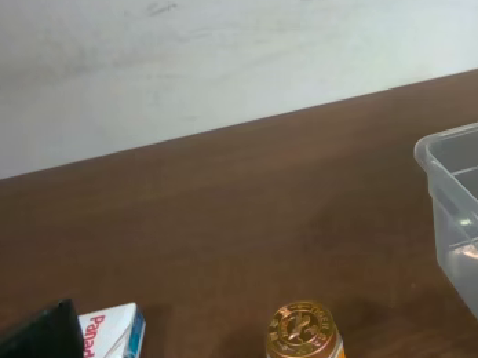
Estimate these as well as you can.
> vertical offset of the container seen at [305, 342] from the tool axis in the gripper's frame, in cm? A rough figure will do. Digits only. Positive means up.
-12
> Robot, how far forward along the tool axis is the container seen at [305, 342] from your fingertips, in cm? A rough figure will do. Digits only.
10
